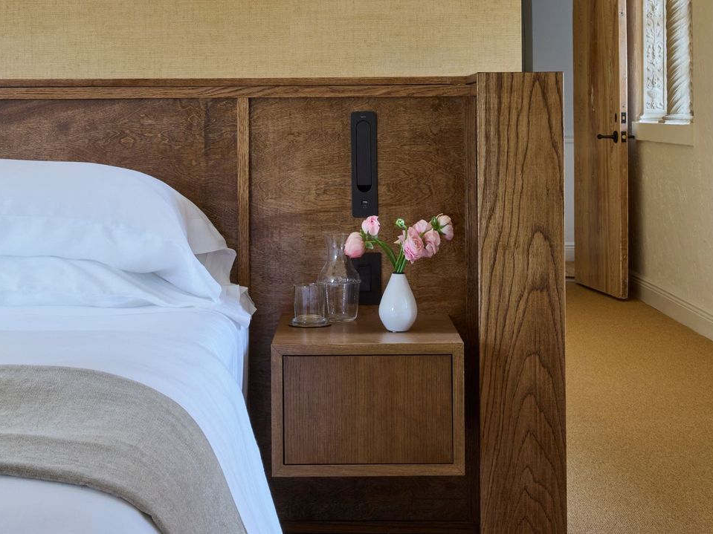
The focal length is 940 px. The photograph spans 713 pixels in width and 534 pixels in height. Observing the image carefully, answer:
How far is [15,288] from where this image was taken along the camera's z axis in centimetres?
172

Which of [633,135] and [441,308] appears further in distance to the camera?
[633,135]

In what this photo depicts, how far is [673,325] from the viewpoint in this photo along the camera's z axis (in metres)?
4.53

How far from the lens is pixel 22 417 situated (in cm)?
94

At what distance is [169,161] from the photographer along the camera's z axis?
2.12 m

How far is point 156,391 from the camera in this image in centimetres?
111

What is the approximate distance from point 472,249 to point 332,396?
19.0 inches

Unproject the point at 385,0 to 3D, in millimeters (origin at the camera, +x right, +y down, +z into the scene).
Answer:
(75, -689, 2431)

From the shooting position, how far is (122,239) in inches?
67.1

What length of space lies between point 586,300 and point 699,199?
1.14 meters

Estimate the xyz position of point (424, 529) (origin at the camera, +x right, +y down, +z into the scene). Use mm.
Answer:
(152, 588, 2110)

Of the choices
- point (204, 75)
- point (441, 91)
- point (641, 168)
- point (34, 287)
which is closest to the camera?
point (34, 287)

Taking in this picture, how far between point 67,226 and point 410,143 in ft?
2.51

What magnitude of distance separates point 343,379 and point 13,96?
1013mm

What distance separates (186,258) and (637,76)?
13.7ft

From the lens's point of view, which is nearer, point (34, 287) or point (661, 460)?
point (34, 287)

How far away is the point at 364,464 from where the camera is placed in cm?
176

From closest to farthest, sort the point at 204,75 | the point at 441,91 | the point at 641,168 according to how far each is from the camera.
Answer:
the point at 441,91 → the point at 204,75 → the point at 641,168

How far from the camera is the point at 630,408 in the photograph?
3.10m

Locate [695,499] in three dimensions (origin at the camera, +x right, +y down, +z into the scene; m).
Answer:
(0.82, 0.56, 2.27)

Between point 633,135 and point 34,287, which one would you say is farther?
point 633,135

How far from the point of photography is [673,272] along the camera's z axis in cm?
475

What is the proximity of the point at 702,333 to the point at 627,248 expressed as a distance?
3.09ft
